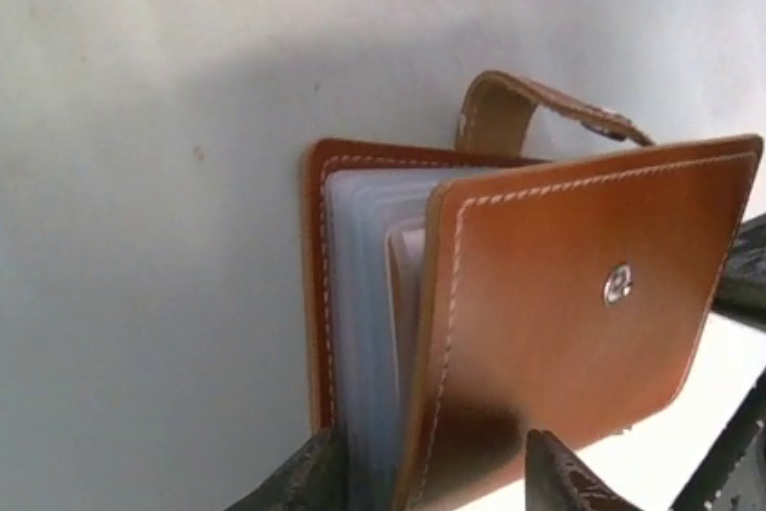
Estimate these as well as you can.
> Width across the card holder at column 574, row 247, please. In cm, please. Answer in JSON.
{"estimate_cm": 10.3}
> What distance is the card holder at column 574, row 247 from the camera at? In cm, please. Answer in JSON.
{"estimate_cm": 13.4}
